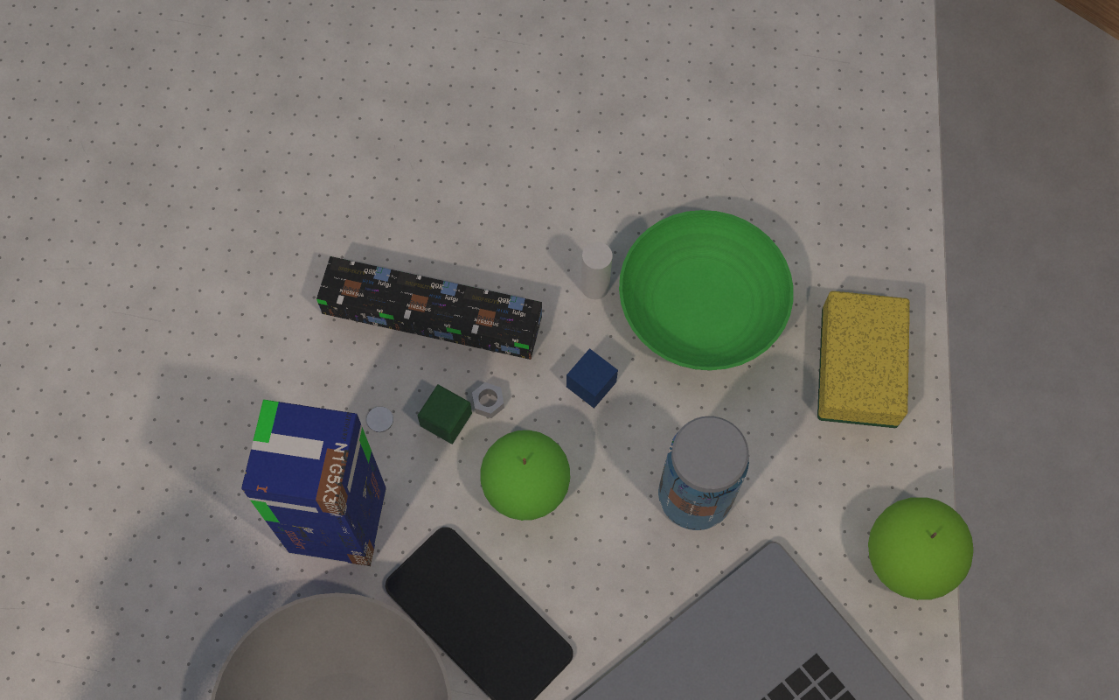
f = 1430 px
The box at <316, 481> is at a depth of 1.0 meters.
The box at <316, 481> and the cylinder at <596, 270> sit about 0.3 meters from each other.
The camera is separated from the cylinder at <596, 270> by 1.2 meters.
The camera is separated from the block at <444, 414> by 1.2 meters.
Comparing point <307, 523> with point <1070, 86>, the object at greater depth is point <1070, 86>.
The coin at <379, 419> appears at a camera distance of 1.3 meters.
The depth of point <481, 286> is 1.3 meters.
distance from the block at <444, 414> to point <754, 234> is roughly 0.3 meters
